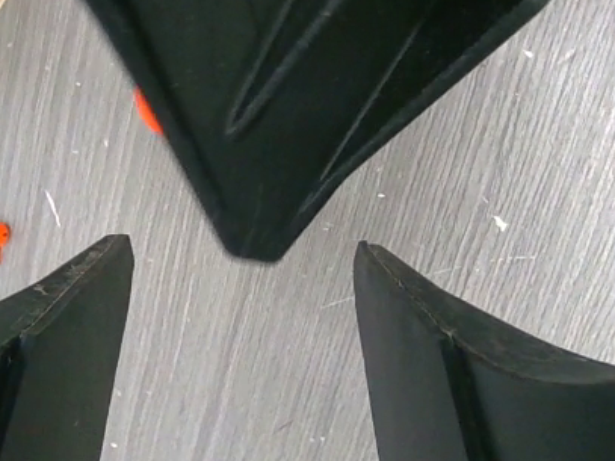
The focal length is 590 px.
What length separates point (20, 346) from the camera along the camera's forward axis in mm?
77

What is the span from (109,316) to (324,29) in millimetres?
77

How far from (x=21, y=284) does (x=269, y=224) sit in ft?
1.113

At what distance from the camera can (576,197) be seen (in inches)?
10.96

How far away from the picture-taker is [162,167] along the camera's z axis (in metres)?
0.342

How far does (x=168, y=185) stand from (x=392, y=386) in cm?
25.5

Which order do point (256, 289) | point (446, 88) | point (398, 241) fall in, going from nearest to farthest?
point (446, 88) → point (398, 241) → point (256, 289)

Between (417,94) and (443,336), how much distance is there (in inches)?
1.41

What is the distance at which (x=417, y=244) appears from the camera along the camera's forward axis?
30.3 centimetres

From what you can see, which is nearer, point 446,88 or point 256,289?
point 446,88

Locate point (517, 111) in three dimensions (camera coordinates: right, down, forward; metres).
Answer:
(0.097, -0.056, 0.280)

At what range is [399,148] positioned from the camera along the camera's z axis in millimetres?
299

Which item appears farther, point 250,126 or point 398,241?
point 398,241

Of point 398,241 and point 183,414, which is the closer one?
point 398,241

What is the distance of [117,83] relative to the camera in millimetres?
343

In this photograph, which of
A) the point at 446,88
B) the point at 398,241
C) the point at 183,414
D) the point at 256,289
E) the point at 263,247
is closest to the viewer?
the point at 446,88

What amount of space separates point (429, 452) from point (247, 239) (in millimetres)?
46

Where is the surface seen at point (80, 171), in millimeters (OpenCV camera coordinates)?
(-143, -37, 361)

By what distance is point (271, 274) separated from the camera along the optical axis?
1.086ft

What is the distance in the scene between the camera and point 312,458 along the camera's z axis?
13.38 inches

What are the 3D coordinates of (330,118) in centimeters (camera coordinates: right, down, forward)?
(0.4, -1.8, 9.6)

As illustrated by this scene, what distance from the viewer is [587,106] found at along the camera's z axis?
0.271 m

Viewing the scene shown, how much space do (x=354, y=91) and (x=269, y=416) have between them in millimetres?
283
